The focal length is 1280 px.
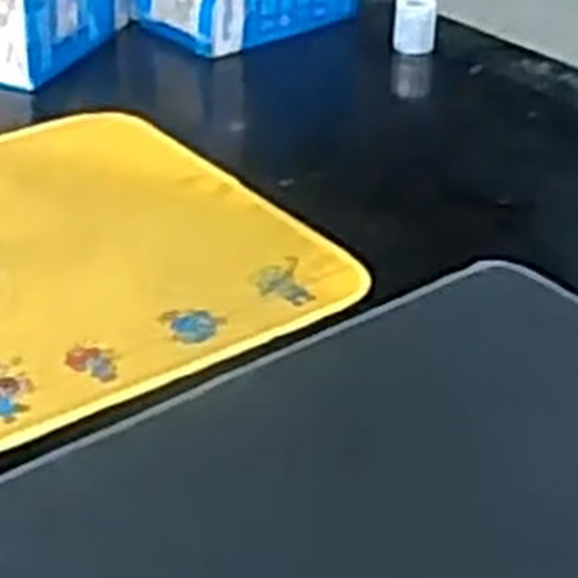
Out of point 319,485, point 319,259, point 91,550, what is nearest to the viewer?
point 91,550

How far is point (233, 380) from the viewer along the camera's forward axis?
1.079 metres

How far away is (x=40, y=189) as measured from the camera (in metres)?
1.384

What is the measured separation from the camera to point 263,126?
1754 mm

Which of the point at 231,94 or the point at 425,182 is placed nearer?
the point at 425,182

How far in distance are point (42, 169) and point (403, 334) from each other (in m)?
0.508

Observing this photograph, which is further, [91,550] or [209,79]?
[209,79]

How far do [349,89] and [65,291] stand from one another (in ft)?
2.444

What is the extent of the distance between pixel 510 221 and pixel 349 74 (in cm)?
58.8

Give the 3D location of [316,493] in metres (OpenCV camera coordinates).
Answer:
(0.022, 0.166, 1.061)

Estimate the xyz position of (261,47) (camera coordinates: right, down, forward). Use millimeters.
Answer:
(-38, -333, 1744)

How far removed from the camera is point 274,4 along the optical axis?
5.725 ft

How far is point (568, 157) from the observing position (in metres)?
1.507

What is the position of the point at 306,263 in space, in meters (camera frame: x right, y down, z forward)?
(0.017, -0.026, 1.260)

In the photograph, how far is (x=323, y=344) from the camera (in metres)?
1.109

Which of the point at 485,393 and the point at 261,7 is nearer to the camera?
the point at 485,393

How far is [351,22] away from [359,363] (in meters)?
0.857

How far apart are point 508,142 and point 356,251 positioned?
1.164 feet

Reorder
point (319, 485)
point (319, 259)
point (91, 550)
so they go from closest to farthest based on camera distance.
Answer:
point (91, 550) → point (319, 485) → point (319, 259)

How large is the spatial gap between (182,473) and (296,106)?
86.8 cm

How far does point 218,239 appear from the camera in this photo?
129.9 centimetres

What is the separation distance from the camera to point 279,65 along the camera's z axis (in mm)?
1774

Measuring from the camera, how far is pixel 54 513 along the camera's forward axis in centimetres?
96.3
